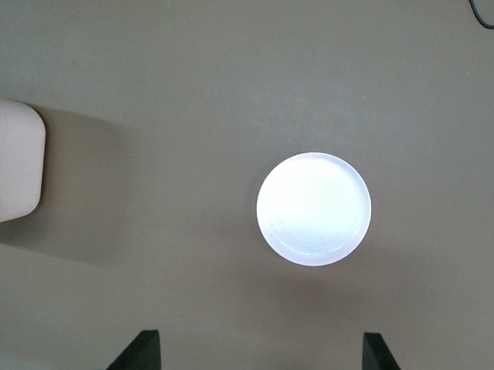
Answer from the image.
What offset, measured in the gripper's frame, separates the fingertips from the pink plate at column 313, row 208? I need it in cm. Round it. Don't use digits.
six centimetres to the right, two centimetres up and forty-one centimetres forward
